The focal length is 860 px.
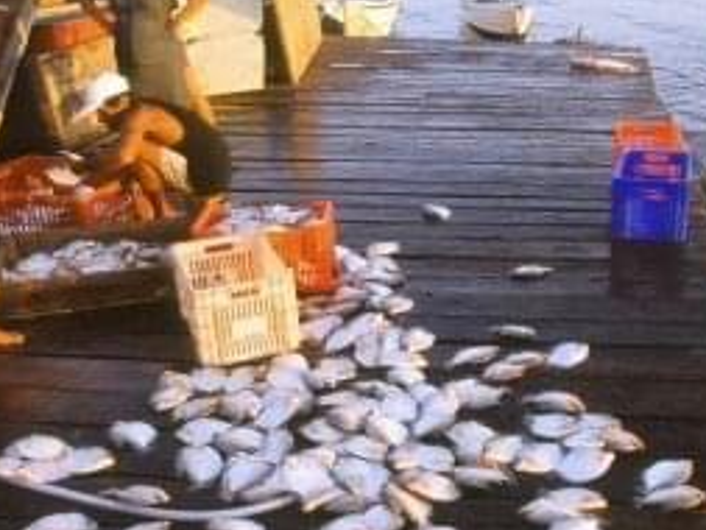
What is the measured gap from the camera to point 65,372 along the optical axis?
4.61 meters

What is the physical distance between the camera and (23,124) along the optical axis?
8.17 m

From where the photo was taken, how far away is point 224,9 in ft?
33.1

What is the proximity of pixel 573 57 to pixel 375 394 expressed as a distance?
32.2 ft

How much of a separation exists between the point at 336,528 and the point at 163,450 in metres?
1.02

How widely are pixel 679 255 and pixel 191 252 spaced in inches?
123

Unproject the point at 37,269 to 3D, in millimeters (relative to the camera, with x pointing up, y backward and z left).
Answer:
(-21, -5333, 1734)

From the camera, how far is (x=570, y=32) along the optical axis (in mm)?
30738

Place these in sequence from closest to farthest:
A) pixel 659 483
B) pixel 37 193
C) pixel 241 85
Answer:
1. pixel 659 483
2. pixel 37 193
3. pixel 241 85

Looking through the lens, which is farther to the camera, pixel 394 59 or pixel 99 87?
pixel 394 59

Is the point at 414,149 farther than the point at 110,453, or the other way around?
the point at 414,149

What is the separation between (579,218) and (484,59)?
7179 millimetres

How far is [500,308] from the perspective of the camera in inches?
196

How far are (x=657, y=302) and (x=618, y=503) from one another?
1.93 metres

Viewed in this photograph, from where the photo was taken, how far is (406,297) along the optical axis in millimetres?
5216

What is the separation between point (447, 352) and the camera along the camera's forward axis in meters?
4.53

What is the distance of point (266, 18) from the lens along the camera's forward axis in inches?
434

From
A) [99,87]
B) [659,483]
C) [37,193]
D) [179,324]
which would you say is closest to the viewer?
[659,483]

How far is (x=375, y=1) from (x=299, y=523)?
18541 millimetres

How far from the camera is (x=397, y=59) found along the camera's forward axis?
42.4 feet

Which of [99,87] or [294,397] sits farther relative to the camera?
[99,87]

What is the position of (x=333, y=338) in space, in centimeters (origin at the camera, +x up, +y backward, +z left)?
(-39, -463, 8)

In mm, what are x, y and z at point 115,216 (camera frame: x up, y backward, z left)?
(347, -6516, 1614)
